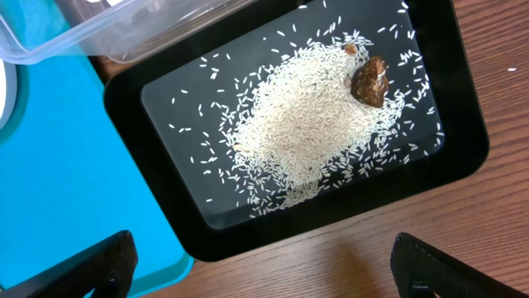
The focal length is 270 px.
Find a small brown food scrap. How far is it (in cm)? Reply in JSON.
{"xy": [369, 83], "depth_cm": 20.6}
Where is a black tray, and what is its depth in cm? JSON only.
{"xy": [217, 234], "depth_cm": 28.2}
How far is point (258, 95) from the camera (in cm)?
24.5
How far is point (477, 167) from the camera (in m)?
0.204
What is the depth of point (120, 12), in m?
0.141
